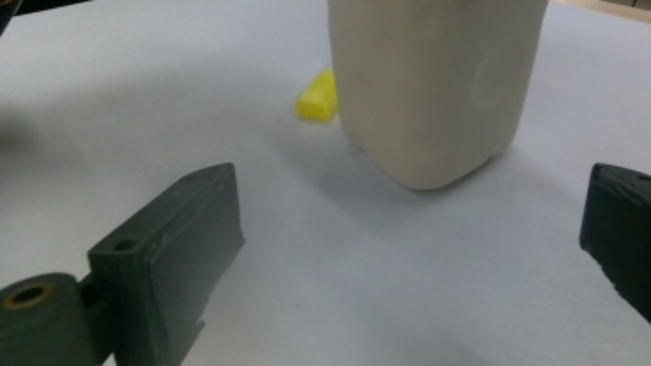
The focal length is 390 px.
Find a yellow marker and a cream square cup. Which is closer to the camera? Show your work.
Yellow marker: pixel (315, 105), depth ≈ 24.4 cm
Cream square cup: pixel (436, 13), depth ≈ 13.1 cm
Compare the depths: 13.1 < 24.4
Closer: cream square cup
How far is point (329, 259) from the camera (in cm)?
16.7
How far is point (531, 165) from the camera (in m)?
0.207
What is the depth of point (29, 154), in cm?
23.6
